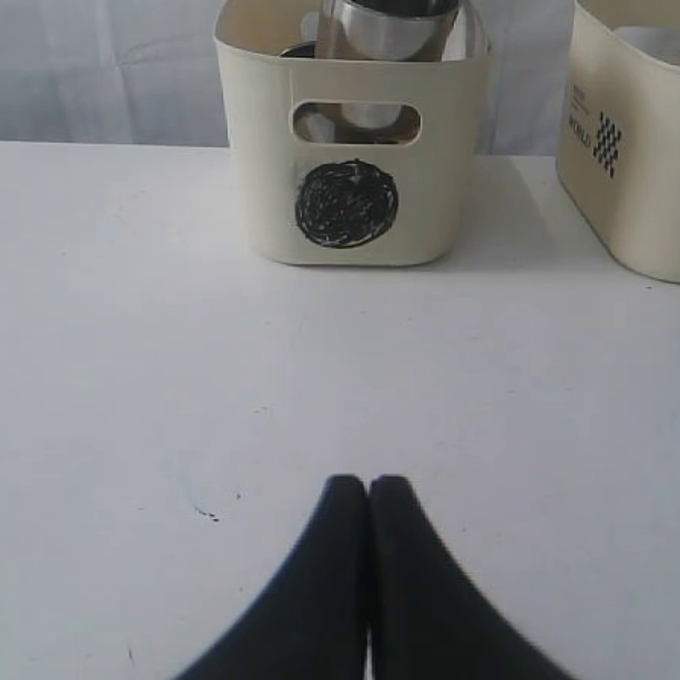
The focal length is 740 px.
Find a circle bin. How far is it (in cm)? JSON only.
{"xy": [324, 201], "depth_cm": 47.8}
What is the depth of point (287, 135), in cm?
45.1
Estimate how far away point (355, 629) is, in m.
0.078
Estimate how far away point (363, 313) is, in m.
0.473
